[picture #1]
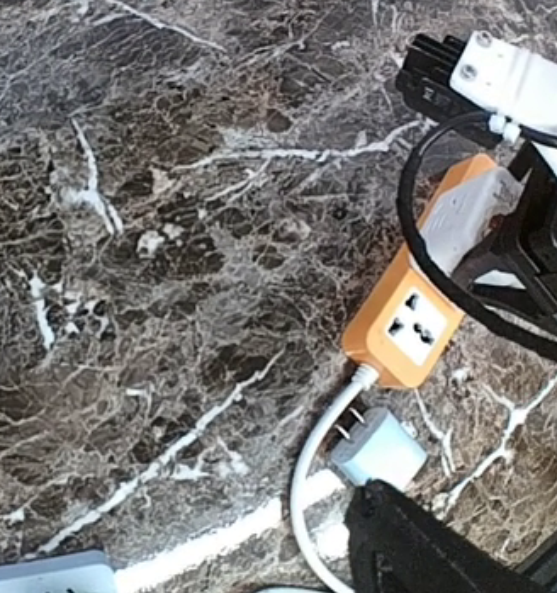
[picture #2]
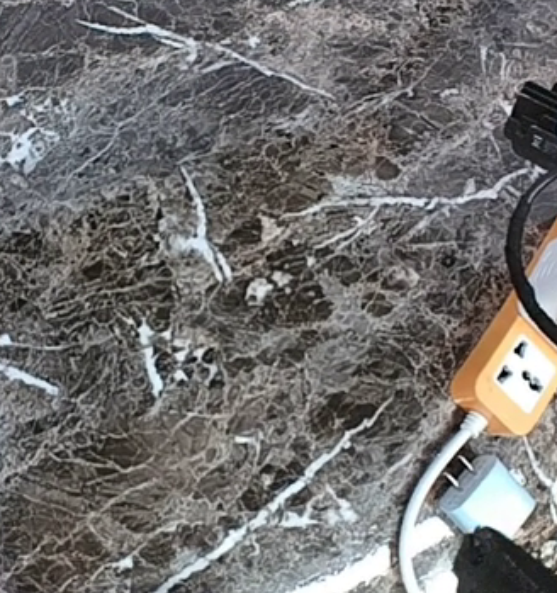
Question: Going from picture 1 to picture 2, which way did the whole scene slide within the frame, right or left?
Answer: right

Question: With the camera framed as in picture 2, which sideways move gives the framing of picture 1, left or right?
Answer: right

